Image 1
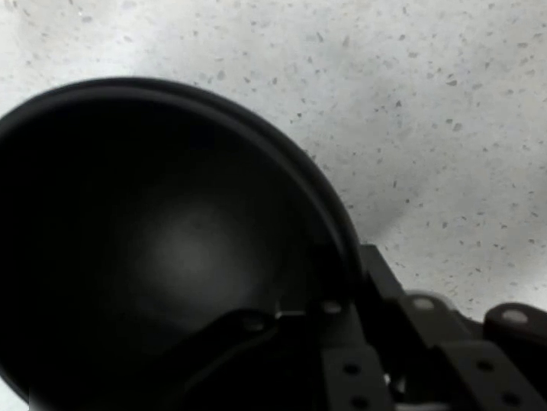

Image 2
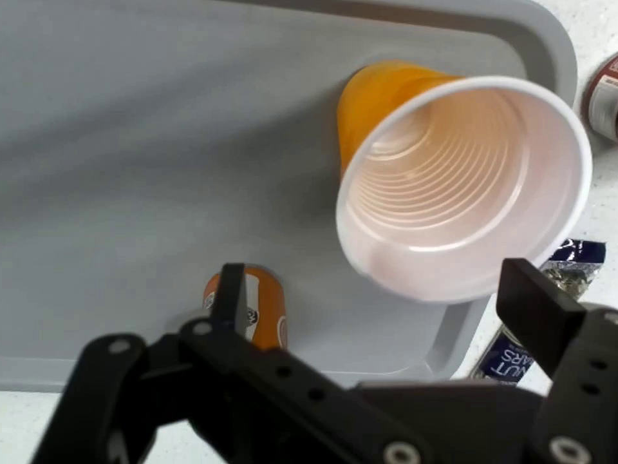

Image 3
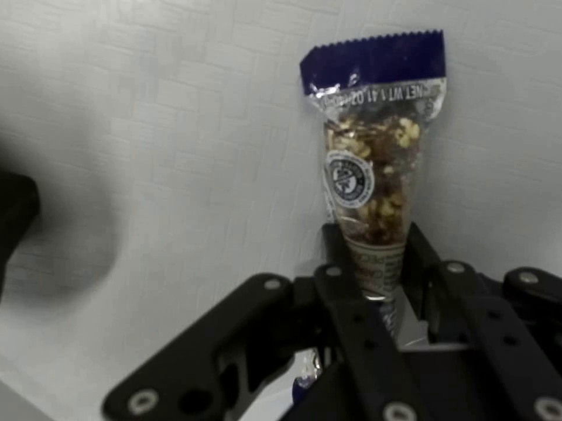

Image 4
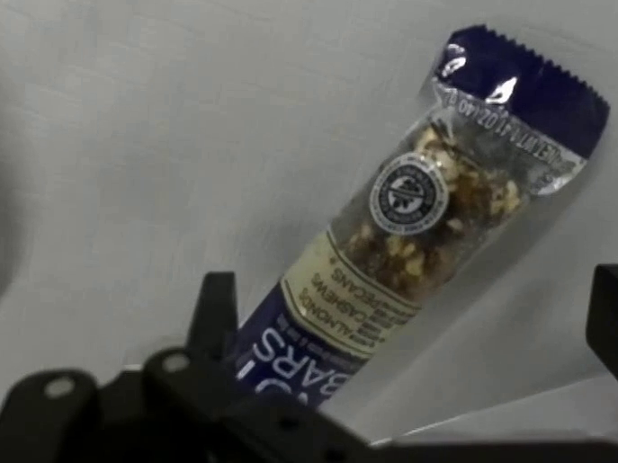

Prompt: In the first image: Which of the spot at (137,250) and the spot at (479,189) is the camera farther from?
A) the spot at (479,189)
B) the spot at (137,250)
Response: A

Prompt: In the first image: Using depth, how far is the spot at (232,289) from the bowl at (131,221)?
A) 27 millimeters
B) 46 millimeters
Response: B

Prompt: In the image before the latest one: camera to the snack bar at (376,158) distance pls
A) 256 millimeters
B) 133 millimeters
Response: B

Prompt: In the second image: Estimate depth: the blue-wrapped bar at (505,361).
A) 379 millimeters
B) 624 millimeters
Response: A

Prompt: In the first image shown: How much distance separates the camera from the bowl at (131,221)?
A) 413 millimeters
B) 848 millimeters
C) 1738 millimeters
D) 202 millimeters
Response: D

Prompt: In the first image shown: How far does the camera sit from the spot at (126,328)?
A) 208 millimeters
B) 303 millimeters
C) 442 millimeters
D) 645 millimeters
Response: A

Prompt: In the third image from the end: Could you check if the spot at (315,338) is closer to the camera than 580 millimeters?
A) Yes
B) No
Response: A

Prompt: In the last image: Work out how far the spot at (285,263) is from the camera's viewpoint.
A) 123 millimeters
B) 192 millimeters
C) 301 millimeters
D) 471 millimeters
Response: B

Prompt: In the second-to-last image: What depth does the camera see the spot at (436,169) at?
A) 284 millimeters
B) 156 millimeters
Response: B

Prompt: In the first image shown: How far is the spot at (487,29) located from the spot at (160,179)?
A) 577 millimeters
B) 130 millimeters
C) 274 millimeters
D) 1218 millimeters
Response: B

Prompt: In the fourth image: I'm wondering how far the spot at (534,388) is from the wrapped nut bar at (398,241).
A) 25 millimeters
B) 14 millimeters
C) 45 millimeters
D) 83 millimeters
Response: D

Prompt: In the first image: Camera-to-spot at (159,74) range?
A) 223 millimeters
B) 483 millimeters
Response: A

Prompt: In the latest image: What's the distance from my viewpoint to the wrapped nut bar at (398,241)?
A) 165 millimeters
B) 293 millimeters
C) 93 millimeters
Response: A

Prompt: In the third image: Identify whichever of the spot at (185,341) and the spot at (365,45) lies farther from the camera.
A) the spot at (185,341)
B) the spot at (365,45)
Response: B

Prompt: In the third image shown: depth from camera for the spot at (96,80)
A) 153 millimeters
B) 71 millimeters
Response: A

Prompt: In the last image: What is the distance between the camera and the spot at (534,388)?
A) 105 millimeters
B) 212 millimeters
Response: B

